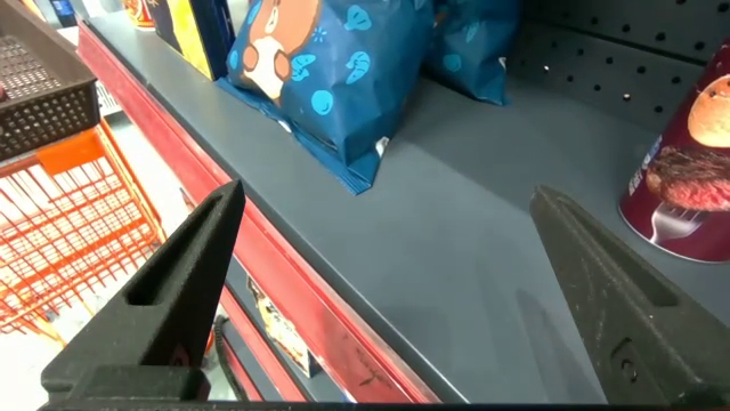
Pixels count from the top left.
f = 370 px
- Distance of the surface at <412, 300> from the lens? A rough figure will do.
- 21 centimeters
- Would you say the surface at <219, 372> sits under 40 centimeters away from the camera?
- nope
- Distance from the surface at <462, 45> to the surface at <219, 372>? A rough figure will do.
- 99 centimeters
- What's the distance between the surface at <418, 152> and the surface at <318, 248>? A rough figure will do.
- 12 centimeters
- How far is the surface at <462, 45> from me, looking through this camera? A rough figure will do.
- 32 centimeters
- how far between the surface at <225, 125> and the surface at <412, 300>
A rough figure will do.
- 22 centimeters
- For this image, determine the depth of the surface at <418, 152>. A rough figure will do.
- 30 centimeters
